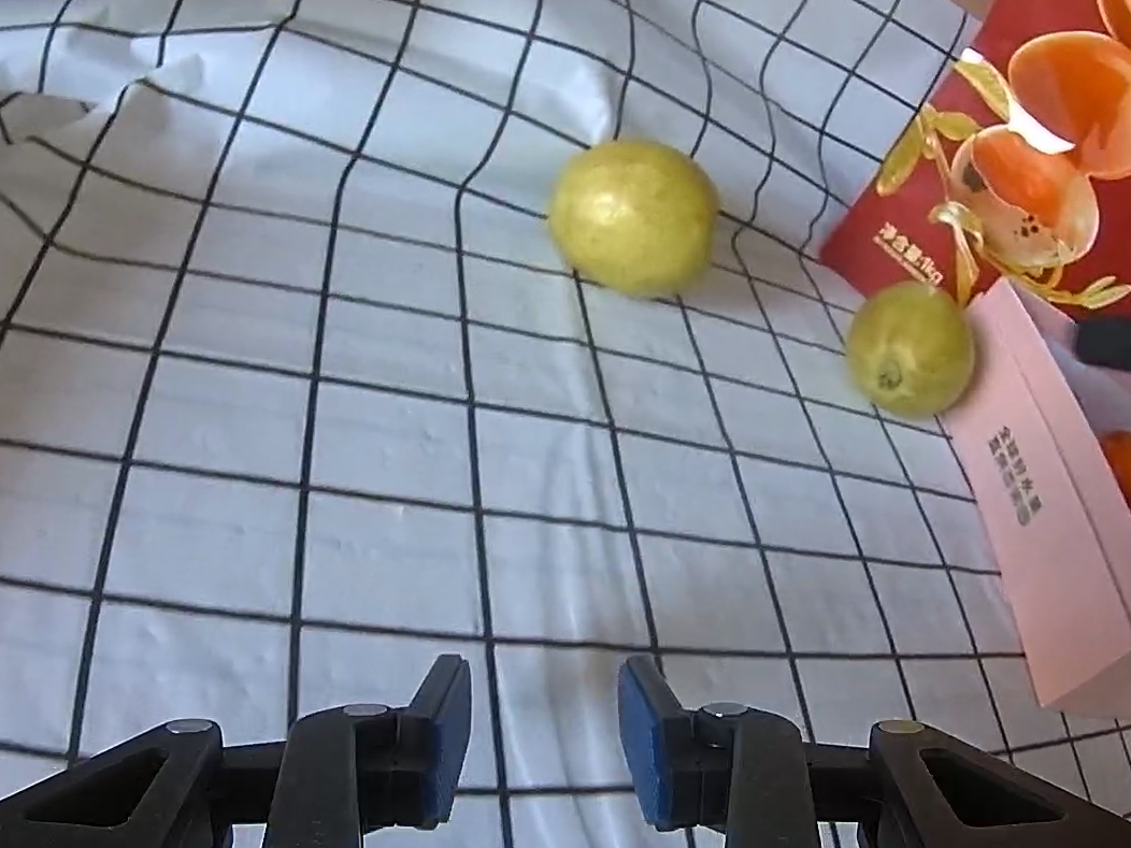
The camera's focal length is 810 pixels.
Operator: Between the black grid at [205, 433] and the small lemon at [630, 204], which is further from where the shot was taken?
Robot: small lemon
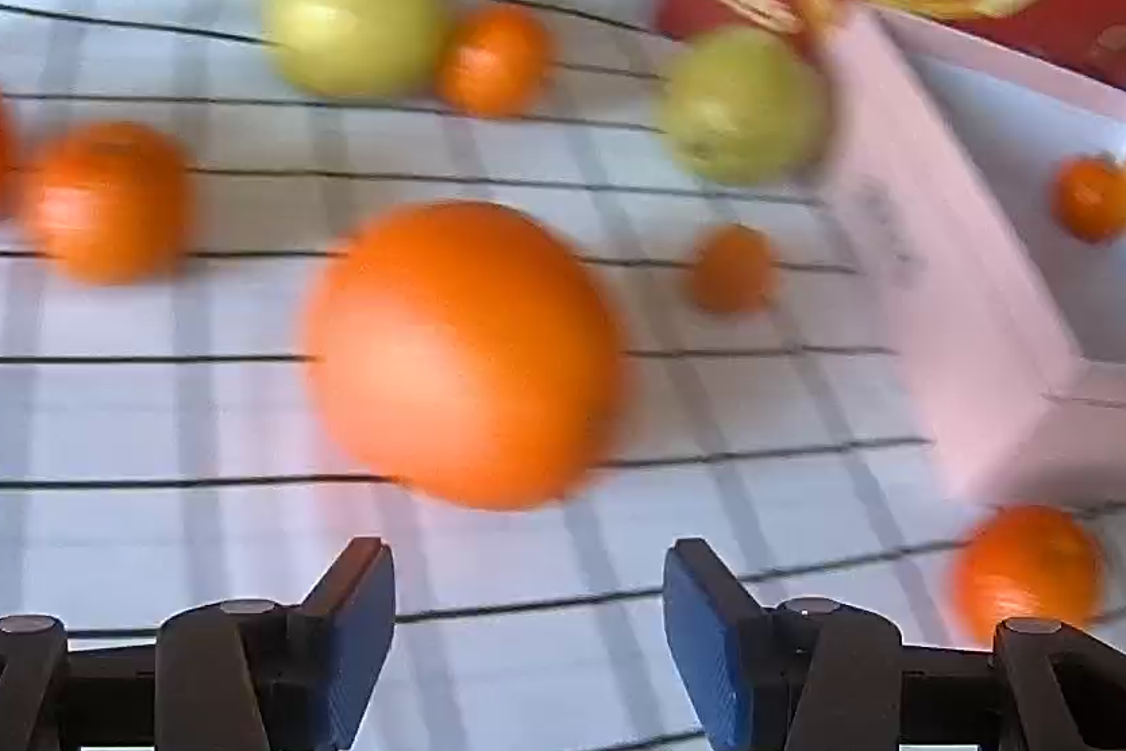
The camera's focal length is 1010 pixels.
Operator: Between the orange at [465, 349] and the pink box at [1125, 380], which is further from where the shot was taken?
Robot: pink box
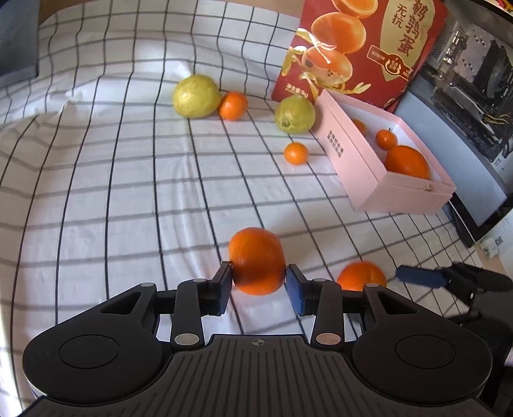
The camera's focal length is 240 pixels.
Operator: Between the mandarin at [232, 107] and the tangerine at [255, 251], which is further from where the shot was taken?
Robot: mandarin
